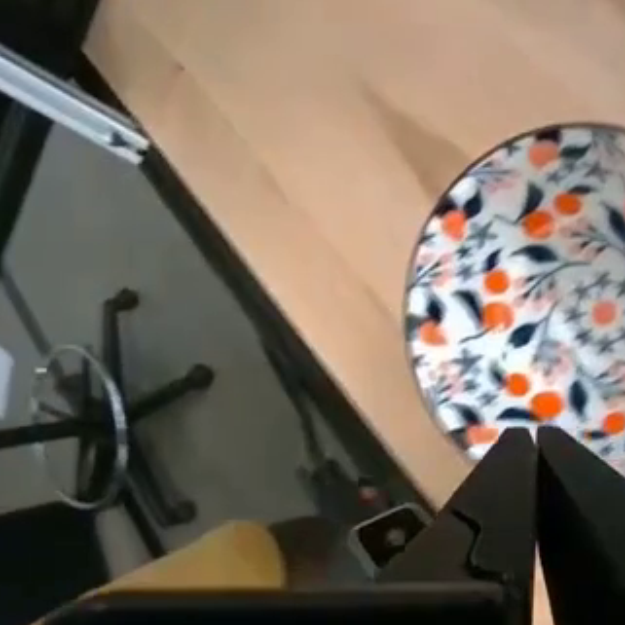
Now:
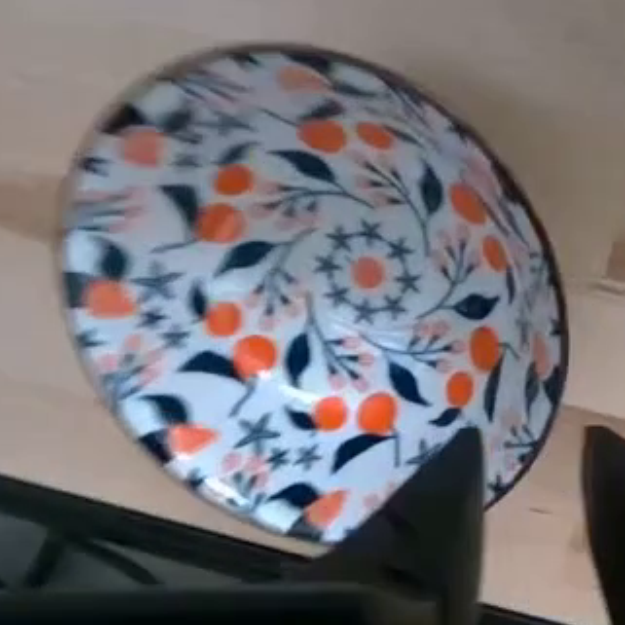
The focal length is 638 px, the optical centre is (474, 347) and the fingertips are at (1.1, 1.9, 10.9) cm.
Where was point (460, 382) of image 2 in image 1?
[618, 418]
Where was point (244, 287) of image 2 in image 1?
[522, 271]
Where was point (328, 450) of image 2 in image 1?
[502, 404]
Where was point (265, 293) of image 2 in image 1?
[531, 283]
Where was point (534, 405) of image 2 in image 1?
out of view
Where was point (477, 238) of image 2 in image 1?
out of view
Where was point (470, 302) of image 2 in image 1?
out of view
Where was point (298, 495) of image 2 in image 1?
[470, 414]
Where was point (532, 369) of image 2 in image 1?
out of view
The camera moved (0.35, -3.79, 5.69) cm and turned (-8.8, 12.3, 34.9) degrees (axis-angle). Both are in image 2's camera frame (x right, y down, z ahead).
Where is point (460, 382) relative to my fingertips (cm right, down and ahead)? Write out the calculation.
In image 1: (618, 418)
Lens distortion: small
With the camera's turn undone = (618, 418) rotated by (8.8, -12.3, -34.9) degrees = (472, 272)
Parallax in y = 272 - 382 = -110 px
Pixels from centre = 272 - 347 = -75 px
Depth = (focal length * move down - pixels from centre * move ahead) / parallax = (638 * (-3.79) - (-75) * 5.69) / (-110) = (-2418.02 - (-426.75)) / (-110) = -1991.27 / (-110) = 18.1 cm
Right of the camera = (x - centre x) * depth / focal length = (460 - 474) * 18.1 / 638 = -0.4 cm
Down from the camera = (y - centre y) * depth / focal length = (382 - 347) * 18.1 / 638 = 1.0 cm
Offset = (right, down, depth) - fingertips = (-0.4, 1.0, 18.1) - (1.1, 1.9, 10.9) = (-1.5, -0.9, 7.2) cm
Would the fingertips close on that exact spot? no
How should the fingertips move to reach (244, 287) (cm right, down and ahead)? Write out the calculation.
In image 1: (522, 271)
Lens distortion: small
With the camera's turn undone = (522, 271) rotated by (8.8, -12.3, -34.9) degrees = (307, 200)
Parallax in y = 200 - 287 = -87 px
Pixels from centre = 200 - 347 = -147 px
Depth = (focal length * move down - pixels from centre * move ahead) / parallax = (638 * (-3.79) - (-147) * 5.69) / (-87) = (-2418.02 - (-836.43)) / (-87) = -1581.59 / (-87) = 18.2 cm
Right of the camera = (x - centre x) * depth / focal length = (244 - 474) * 18.2 / 638 = -6.6 cm
Down from the camera = (y - centre y) * depth / focal length = (287 - 347) * 18.2 / 638 = -1.7 cm
Offset = (right, down, depth) - fingertips = (-6.6, -1.7, 18.2) - (1.1, 1.9, 10.9) = (-7.7, -3.6, 7.3) cm
Would the fingertips close on that exact spot? no
